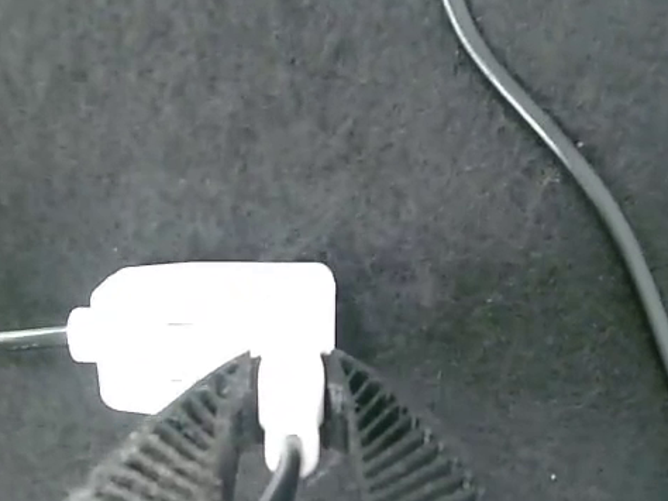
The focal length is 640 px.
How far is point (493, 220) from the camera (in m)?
0.138
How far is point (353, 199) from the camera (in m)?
0.139
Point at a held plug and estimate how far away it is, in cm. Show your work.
Pixel: (289, 412)
Edge pixels: (258, 412), (322, 412)
Span in the image = 322 - 258 = 64 px
True span ≈ 1.2 cm
Distance = focal length * true span / span in the image = 640 * 1.2 / 64 = 12.0 cm
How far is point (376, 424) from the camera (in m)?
0.105
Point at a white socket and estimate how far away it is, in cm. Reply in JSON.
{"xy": [209, 330], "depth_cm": 13.2}
